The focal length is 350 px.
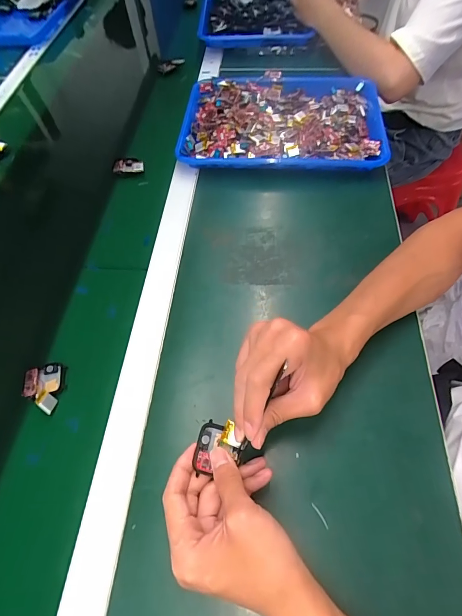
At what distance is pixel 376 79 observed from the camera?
0.644 meters

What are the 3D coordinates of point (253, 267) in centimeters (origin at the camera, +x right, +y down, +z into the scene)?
(2.9, -5.4, 45.9)

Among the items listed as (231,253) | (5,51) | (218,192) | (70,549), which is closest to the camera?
(70,549)

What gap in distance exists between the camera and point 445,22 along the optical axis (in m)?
0.571

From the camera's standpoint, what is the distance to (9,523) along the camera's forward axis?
336mm

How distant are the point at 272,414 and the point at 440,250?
10.23 inches

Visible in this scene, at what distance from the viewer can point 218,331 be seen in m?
0.416

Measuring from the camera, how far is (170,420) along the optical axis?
1.189ft

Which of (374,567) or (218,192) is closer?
(374,567)

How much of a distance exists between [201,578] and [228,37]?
918mm

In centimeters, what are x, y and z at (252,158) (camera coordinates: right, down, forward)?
(3.2, -22.8, 52.7)

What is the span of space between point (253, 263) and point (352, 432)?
0.777 ft

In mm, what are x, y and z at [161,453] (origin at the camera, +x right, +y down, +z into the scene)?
(-70, 146, 347)

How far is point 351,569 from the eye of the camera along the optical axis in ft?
0.938

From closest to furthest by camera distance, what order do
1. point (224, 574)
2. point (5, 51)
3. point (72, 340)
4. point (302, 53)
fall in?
point (224, 574), point (72, 340), point (302, 53), point (5, 51)

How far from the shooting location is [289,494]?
32.0 centimetres

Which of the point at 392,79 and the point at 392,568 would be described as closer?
the point at 392,568

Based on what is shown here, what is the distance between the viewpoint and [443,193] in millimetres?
1022

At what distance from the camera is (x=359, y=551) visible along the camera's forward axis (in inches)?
11.53

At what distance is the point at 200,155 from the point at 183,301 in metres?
0.263

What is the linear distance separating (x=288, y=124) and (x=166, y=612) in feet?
2.128

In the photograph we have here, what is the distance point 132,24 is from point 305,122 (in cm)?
147.1

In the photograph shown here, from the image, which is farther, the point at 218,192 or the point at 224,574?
the point at 218,192
